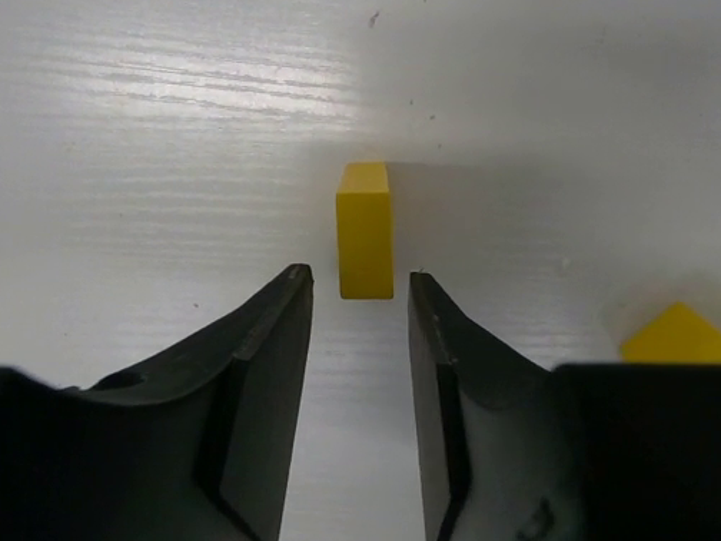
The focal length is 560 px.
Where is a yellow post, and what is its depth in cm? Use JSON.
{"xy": [366, 229], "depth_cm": 12.3}
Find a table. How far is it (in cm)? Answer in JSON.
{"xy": [138, 85], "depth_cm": 16.5}
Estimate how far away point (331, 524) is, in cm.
19.8
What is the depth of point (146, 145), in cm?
16.9
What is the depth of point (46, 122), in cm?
16.8
